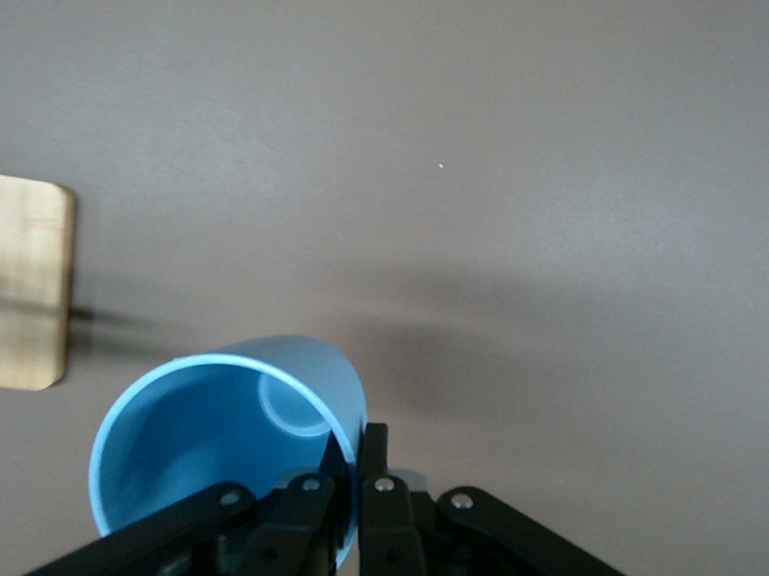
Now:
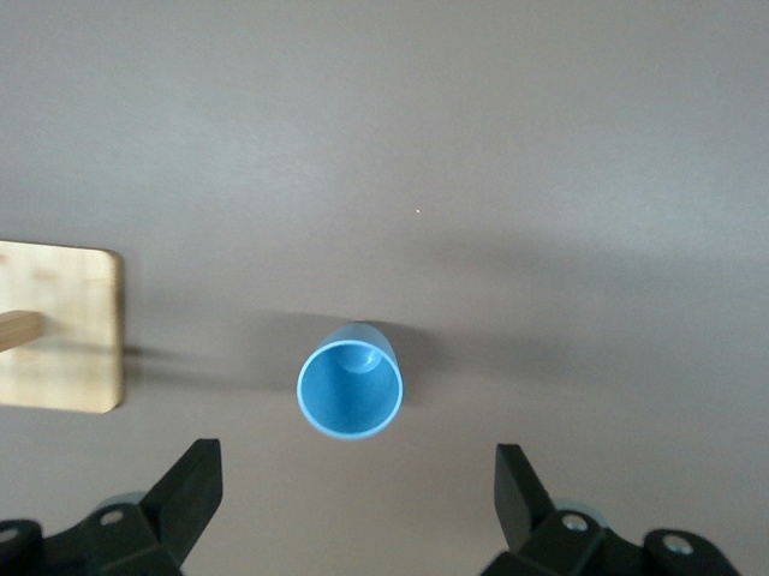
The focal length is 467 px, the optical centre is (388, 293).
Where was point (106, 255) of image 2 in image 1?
[58, 190]
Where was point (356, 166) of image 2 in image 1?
[373, 110]
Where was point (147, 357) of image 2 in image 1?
[100, 322]
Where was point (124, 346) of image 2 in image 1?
[71, 307]
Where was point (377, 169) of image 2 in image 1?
[397, 116]
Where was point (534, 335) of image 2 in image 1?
[553, 317]
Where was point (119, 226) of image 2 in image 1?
[77, 157]
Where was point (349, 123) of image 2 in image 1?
[368, 59]
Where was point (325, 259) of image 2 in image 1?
[329, 216]
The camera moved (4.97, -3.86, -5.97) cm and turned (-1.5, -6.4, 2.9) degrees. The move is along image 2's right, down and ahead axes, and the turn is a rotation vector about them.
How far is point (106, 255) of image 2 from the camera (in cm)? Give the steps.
Same point in image 1: (58, 190)
Lens distortion: small
With the camera's turn undone = (58, 190) rotated by (1.5, 6.4, -2.9) degrees = (125, 199)
Parallax in y = 199 − 255 = -56 px
Pixels from centre = 199 − 293 = -94 px
Depth = (focal length × move down − pixels from centre × move ahead) / parallax = (467 × (-3.86) − (-94) × (-5.97)) / (-56) = (-1802.62 − 561.18) / (-56) = -2363.8 / (-56) = 42.2 cm
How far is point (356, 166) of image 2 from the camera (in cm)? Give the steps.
Same point in image 1: (373, 110)
Lens distortion: small
With the camera's turn undone = (373, 110) rotated by (1.5, 6.4, -2.9) degrees = (416, 95)
Parallax in y = 95 − 166 = -71 px
Pixels from centre = 95 − 293 = -198 px
Depth = (focal length × move down − pixels from centre × move ahead) / parallax = (467 × (-3.86) − (-198) × (-5.97)) / (-71) = (-1802.62 − 1182.06) / (-71) = -2984.68 / (-71) = 42.0 cm
